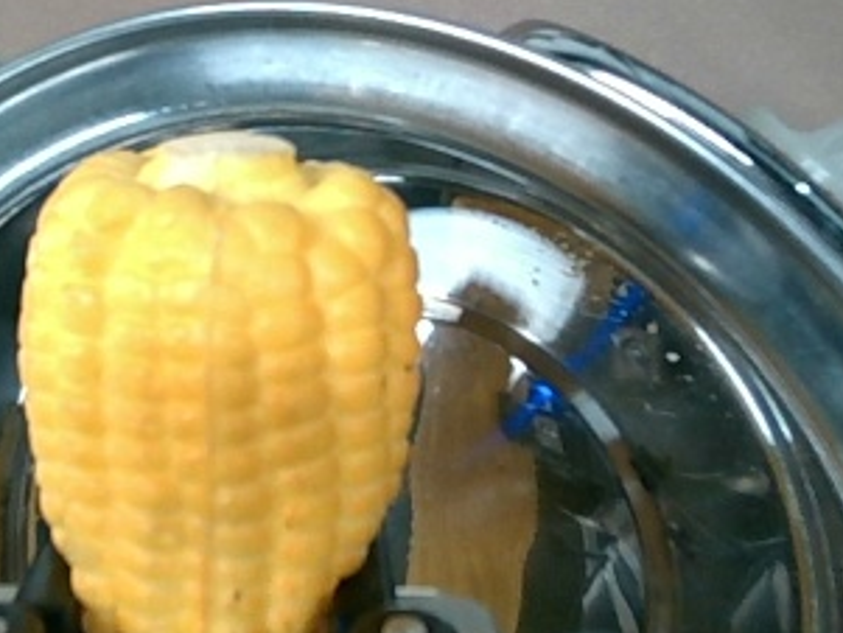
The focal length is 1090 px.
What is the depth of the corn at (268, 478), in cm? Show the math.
Actual span ≈ 4.2 cm
Endpoints: (35, 478), (401, 478)
Span in the image = 401 - 35 = 366 px
Depth = focal length × actual span / span in the image = 1090 × 4.2 / 366 = 12.5 cm
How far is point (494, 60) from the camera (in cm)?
16.5
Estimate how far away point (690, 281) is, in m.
0.162
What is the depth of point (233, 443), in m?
0.115
